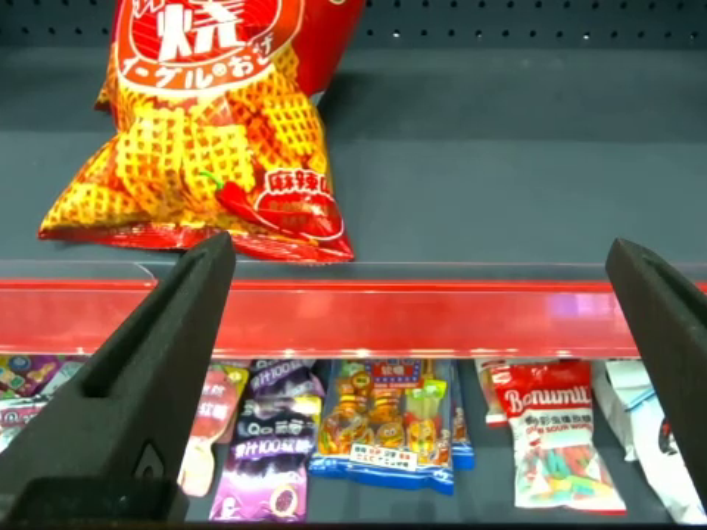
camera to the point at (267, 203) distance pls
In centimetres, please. Around 23.0 cm.
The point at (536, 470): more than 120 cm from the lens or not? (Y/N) N
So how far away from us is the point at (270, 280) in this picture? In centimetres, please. About 24.4 cm from the camera.
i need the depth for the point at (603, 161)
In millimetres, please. Close to 302 mm.
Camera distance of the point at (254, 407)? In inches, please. Estimated at 24.5 in.
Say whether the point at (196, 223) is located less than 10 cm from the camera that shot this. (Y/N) N
